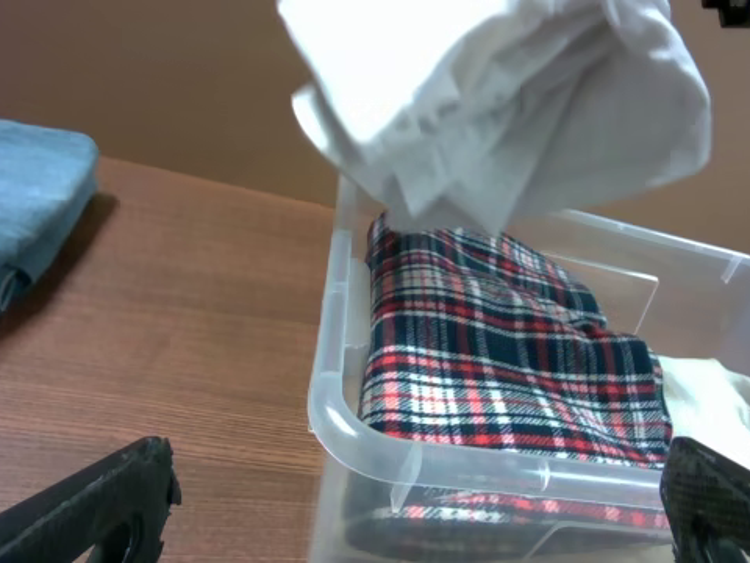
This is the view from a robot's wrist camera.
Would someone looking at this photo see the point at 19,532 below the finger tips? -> Yes.
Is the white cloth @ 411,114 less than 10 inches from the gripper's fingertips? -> yes
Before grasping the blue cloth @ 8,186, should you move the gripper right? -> no
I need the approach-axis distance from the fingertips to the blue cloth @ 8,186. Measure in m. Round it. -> For the fingertips to be even with the blue cloth @ 8,186, the arm must advance 0.29 metres.
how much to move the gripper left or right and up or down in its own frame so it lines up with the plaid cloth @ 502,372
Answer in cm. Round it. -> To center the plaid cloth @ 502,372 on the tool axis, the gripper moves 4 centimetres right and 8 centimetres down.
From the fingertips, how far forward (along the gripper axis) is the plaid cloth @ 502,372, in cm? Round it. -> The forward distance from the fingertips along the gripper's axis to the plaid cloth @ 502,372 is 13 centimetres.
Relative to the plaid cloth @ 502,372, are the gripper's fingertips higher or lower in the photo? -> In the photo, the gripper's fingertips appear lower than the plaid cloth @ 502,372.
